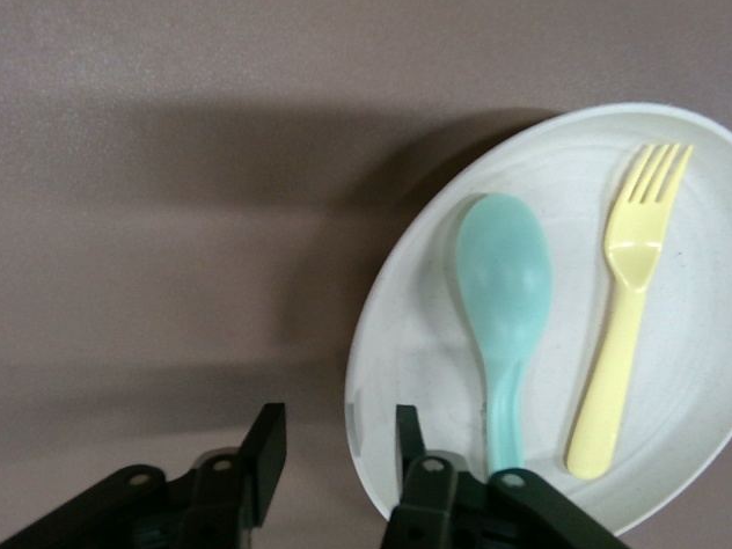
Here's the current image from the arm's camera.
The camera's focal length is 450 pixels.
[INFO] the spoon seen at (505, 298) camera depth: 6.5 in
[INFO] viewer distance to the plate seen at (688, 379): 8.5 in
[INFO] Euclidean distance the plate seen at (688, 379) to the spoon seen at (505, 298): 5.0 in
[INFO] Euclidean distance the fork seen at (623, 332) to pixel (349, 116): 5.8 in
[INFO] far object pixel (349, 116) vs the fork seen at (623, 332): the fork seen at (623, 332)
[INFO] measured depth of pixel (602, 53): 6.5 in
